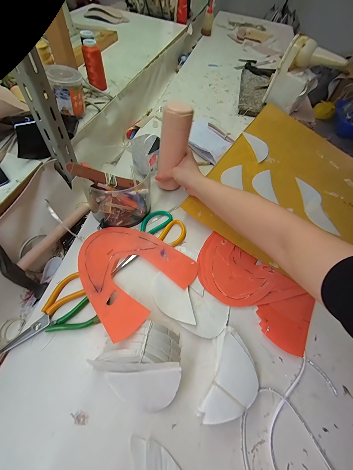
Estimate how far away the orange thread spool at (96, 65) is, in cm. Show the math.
Edges: (89, 38), (100, 90)
Actual size ≈ 14.8 cm
Size in pixels = √((100 - 89)² + (90 - 38)²) = 53 px
Focal length ≈ 200 px
Depth = focal length × actual size / size in pixels = 200 × 14.8 / 53 = 55.8 cm
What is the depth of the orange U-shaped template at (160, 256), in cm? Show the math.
Edges: (108, 335), (195, 261)
Actual size ≈ 22.3 cm
Size in pixels = √((195 - 108)² + (335 - 261)²) = 114 px
Depth = focal length × actual size / size in pixels = 200 × 22.3 / 114 = 39.1 cm
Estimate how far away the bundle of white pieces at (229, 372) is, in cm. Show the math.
Edges: (231, 327), (206, 424)
Actual size ≈ 16.0 cm
Size in pixels = √((231 - 206)² + (424 - 327)²) = 100 px
Depth = focal length × actual size / size in pixels = 200 × 16.0 / 100 = 32.0 cm
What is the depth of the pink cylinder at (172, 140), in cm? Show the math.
Edges: (179, 101), (167, 190)
Actual size ≈ 20.7 cm
Size in pixels = √((179 - 167)² + (190 - 101)²) = 90 px
Depth = focal length × actual size / size in pixels = 200 × 20.7 / 90 = 46.0 cm
